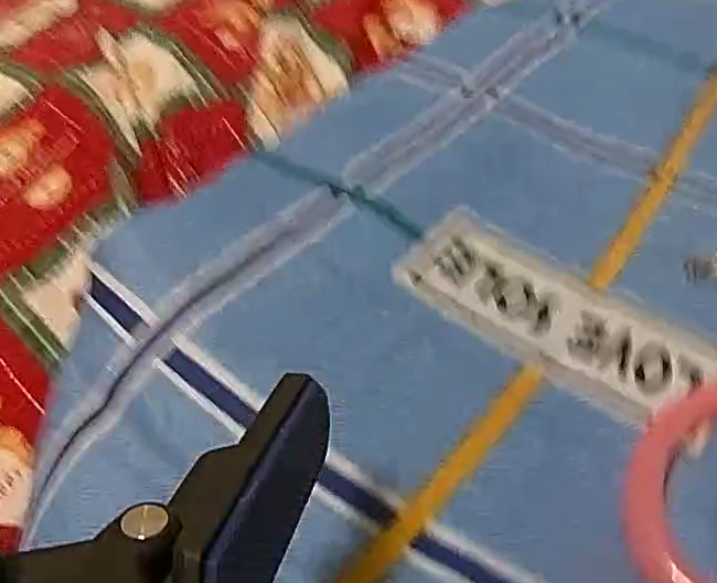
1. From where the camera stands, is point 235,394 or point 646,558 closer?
Point 646,558.
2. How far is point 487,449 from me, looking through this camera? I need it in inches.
About 6.1 inches.
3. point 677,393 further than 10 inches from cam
No.
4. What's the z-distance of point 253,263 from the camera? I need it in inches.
About 7.4 inches.
